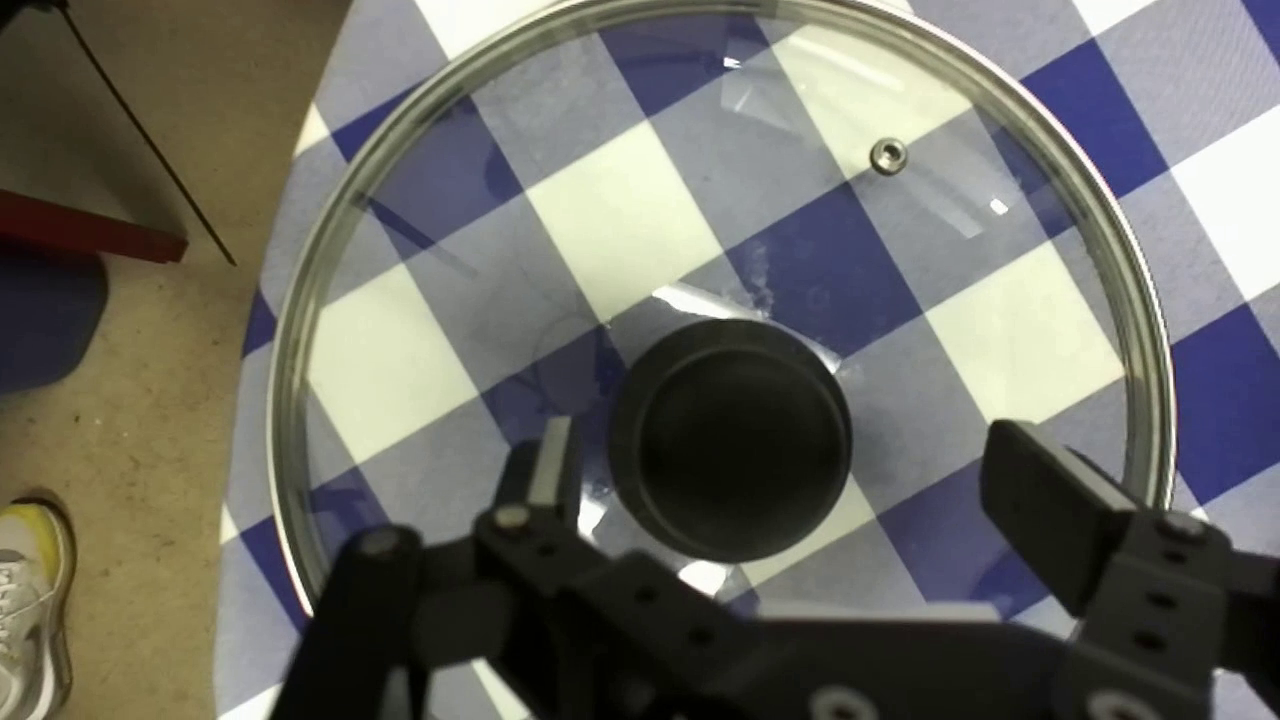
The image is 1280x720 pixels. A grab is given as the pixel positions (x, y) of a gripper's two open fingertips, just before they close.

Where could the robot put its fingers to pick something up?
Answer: [[605, 531], [838, 329]]

